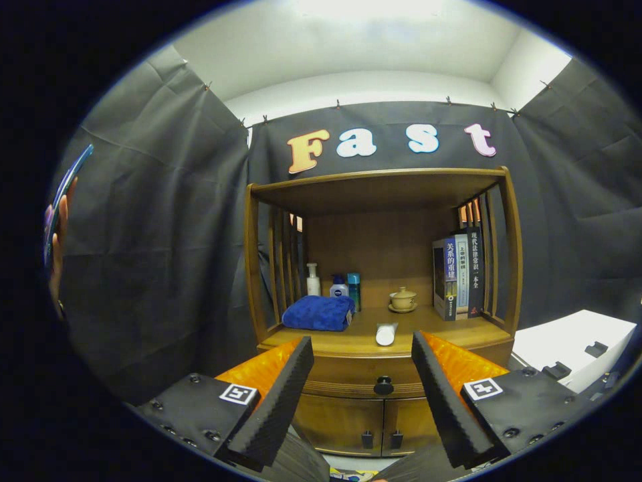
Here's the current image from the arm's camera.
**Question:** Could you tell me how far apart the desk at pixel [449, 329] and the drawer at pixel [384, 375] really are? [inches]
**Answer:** 8.7 inches.

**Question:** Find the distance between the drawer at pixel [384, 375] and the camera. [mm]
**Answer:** 352 millimeters.

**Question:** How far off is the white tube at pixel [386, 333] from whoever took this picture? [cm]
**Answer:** 41.2 centimeters.

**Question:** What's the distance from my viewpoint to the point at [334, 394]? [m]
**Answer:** 0.368 meters.

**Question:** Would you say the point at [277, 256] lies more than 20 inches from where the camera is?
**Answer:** Yes.

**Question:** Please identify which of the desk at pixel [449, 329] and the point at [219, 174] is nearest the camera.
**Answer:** The desk at pixel [449, 329].

